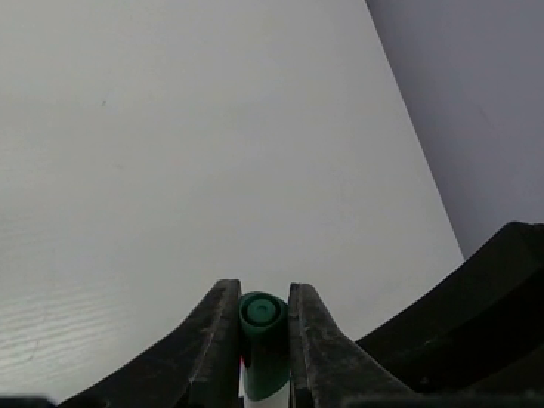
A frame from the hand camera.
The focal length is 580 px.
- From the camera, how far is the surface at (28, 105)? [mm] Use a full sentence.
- The distance from the camera to the surface at (28, 105) is 386 millimeters.
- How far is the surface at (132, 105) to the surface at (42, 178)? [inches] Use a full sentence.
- Measured in 3D, the distance from the surface at (132, 105) to the surface at (42, 178) is 4 inches.
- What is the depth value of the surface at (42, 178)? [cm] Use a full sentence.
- From the lens, the surface at (42, 178) is about 37 centimeters away.
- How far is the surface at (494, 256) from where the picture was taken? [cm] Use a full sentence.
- Relative to the camera, the surface at (494, 256) sits at a depth of 17 centimeters.
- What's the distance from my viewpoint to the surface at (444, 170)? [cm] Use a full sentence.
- Along the camera's viewing axis, the surface at (444, 170) is 77 centimeters out.
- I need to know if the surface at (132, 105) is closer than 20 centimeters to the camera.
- No
